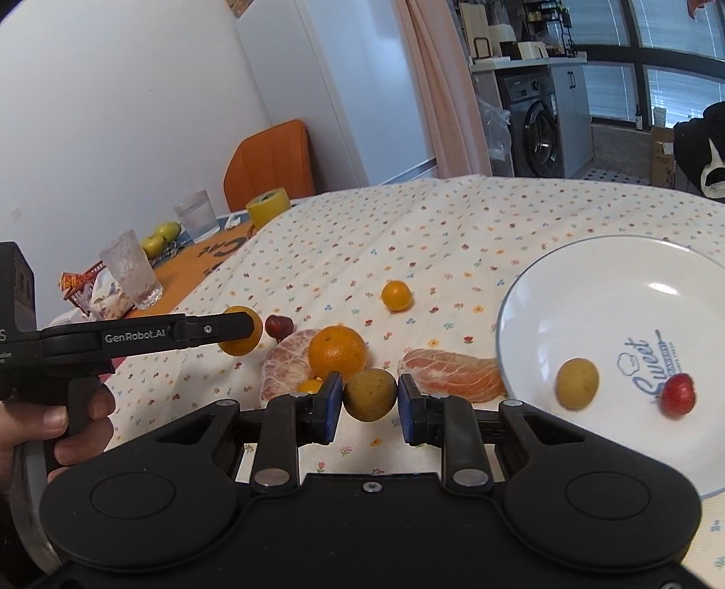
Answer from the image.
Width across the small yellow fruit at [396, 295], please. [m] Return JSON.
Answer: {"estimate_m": 0.024}
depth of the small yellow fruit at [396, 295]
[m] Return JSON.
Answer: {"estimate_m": 0.278}
